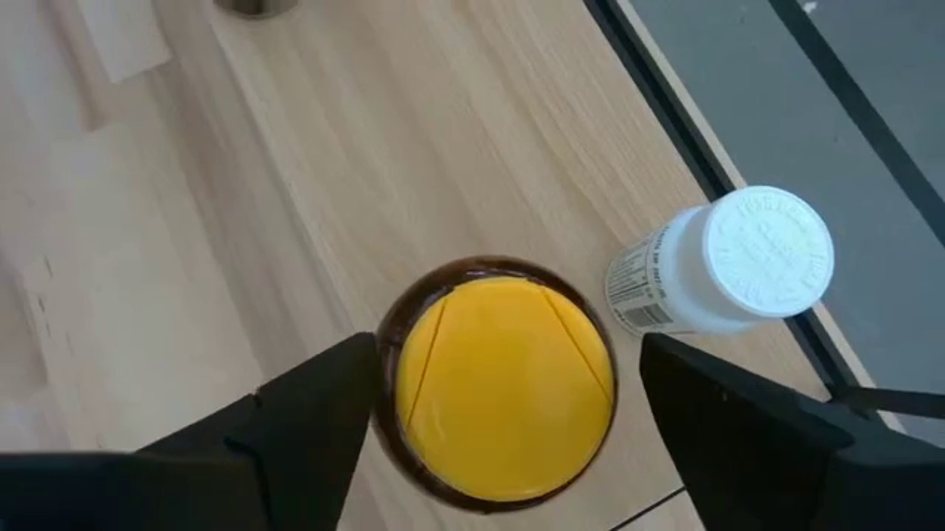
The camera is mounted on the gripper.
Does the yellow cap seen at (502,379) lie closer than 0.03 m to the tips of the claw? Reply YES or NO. YES
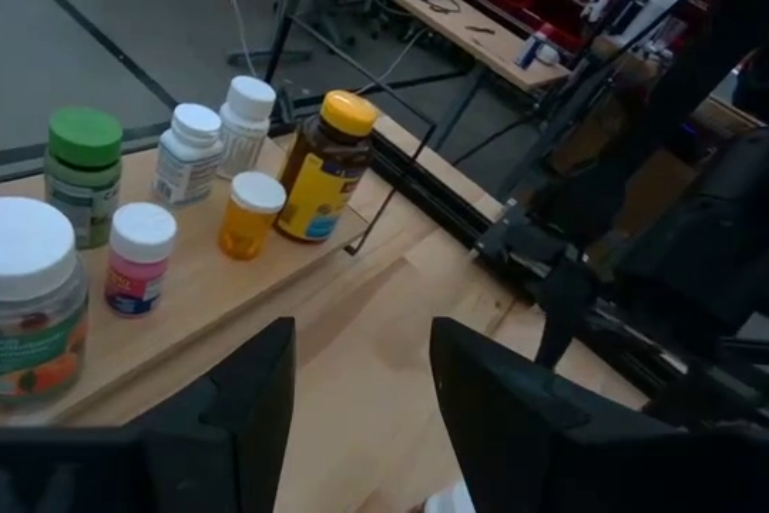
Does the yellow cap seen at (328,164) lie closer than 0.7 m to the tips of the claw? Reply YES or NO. YES
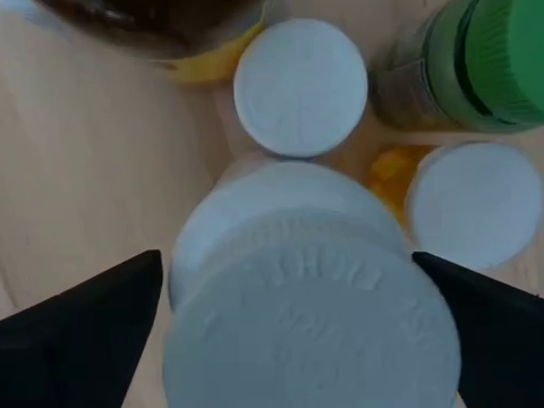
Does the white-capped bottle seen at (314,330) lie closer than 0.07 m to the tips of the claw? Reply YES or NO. YES
